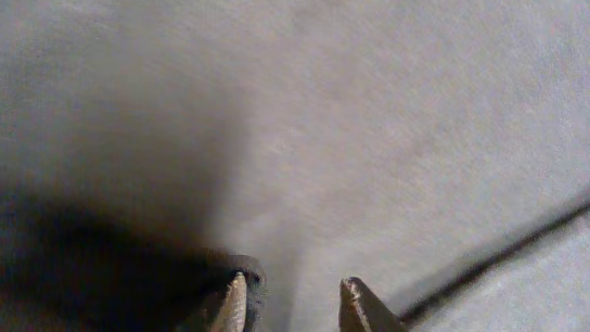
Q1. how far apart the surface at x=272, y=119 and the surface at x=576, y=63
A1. approximately 17.8 centimetres

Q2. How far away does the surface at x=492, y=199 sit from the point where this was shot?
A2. approximately 17.1 centimetres

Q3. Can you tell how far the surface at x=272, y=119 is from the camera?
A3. approximately 13.4 centimetres

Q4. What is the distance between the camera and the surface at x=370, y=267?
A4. approximately 14.7 centimetres

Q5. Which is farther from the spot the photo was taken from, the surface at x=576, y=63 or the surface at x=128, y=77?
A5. the surface at x=576, y=63

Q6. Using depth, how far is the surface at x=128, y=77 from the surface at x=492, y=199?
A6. approximately 16.8 centimetres

